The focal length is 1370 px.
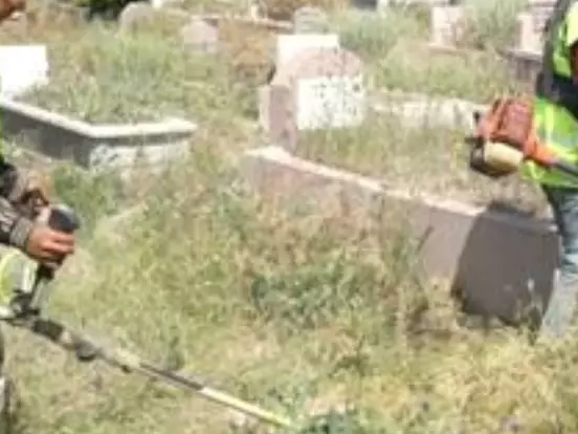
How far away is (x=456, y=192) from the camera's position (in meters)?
6.89

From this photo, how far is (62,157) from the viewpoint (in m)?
9.56

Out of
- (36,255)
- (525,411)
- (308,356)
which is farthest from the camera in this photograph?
(308,356)

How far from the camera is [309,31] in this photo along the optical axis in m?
14.2

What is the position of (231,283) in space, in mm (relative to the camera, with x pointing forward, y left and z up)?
(6285, 259, -302)

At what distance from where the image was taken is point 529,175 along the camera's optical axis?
547 cm

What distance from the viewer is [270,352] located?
5.69 m

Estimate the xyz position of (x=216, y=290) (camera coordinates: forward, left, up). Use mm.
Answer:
(6258, 329, -334)

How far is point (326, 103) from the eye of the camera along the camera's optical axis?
8.66 m

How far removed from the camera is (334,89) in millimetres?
8849

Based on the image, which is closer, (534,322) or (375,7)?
(534,322)

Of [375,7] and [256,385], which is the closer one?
[256,385]

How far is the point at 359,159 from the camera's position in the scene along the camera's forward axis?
7675 millimetres

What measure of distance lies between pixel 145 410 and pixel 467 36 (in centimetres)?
1050

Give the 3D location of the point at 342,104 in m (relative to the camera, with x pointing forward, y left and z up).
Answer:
(8.77, -0.35, 0.72)

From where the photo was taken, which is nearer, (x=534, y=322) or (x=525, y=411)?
(x=525, y=411)

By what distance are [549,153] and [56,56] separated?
8368mm

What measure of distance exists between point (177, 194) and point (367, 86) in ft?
8.57

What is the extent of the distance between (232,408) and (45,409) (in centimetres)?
111

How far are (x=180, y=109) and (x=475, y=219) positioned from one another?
16.3 feet

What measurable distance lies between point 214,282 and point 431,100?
3.40 m

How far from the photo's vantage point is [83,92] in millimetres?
10151

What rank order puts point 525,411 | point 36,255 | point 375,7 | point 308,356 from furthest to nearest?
point 375,7 > point 308,356 > point 525,411 > point 36,255
